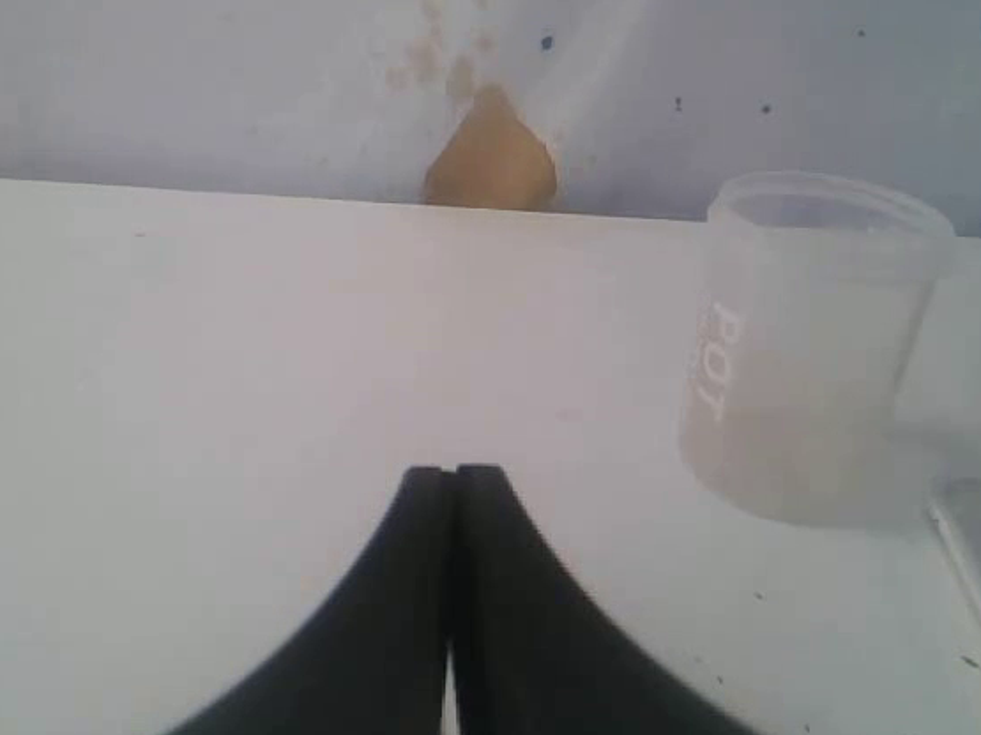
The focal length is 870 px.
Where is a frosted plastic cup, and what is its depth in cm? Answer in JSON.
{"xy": [824, 267], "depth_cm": 34.6}
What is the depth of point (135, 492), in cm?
38.3
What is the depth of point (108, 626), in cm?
32.4
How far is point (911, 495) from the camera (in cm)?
40.5
